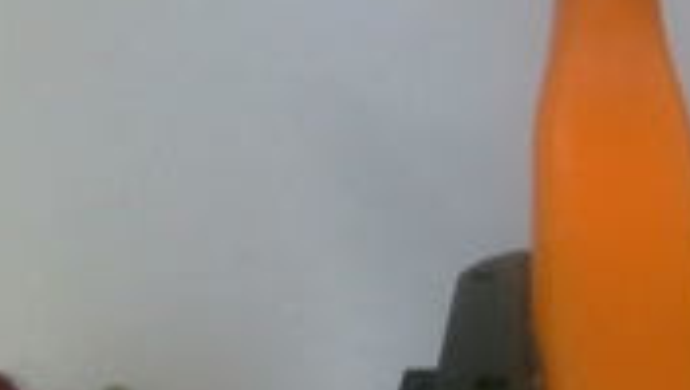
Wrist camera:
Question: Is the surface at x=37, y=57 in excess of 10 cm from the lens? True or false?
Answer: true

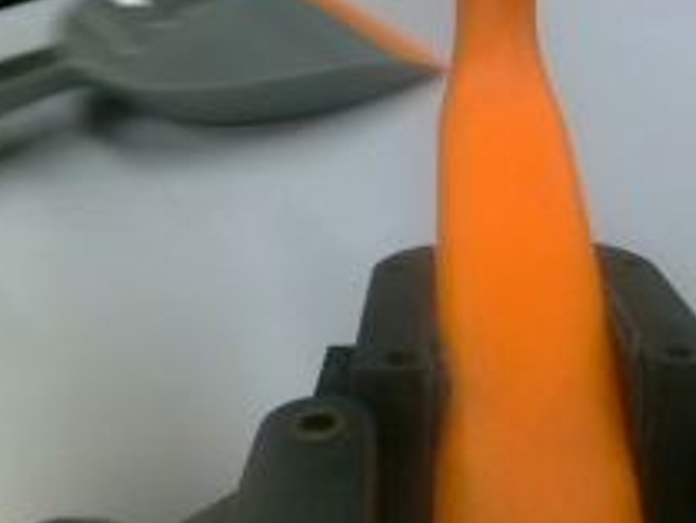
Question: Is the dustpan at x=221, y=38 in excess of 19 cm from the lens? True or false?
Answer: true

